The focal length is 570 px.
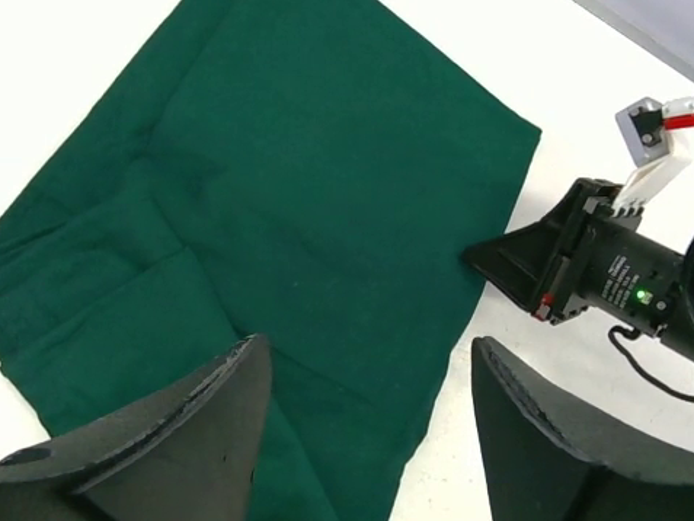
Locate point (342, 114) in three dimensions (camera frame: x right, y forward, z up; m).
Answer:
(-0.003, 0.467, 0.117)

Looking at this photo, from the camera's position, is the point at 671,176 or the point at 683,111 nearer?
the point at 683,111

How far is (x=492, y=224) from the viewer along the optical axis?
1.643ft

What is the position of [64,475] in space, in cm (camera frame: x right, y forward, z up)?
(-3.0, 6.3, -2.3)

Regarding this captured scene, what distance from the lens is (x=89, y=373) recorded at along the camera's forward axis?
35.7 centimetres

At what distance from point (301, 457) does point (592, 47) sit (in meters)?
0.514

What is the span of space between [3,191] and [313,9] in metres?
0.268

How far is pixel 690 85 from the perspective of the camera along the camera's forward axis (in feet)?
2.140

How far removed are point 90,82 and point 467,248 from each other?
29.4cm

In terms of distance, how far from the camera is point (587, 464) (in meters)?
0.066

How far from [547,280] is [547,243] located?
2.8 centimetres

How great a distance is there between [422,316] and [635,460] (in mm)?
391

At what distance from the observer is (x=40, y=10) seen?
399 millimetres

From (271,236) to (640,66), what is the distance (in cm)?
47.9

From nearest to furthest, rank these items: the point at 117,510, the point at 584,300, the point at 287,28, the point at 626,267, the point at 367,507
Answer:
the point at 117,510, the point at 626,267, the point at 584,300, the point at 367,507, the point at 287,28

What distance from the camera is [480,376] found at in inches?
5.33

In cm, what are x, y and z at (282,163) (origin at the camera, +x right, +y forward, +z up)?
(-4.7, 43.9, 7.3)

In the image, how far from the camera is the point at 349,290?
43.9 centimetres

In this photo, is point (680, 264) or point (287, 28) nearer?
point (680, 264)

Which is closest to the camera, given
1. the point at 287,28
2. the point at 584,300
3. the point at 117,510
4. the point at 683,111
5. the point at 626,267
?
the point at 117,510

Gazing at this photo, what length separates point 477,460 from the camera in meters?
0.451

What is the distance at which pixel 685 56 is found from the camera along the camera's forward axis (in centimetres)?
66.3

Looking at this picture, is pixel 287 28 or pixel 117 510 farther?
pixel 287 28
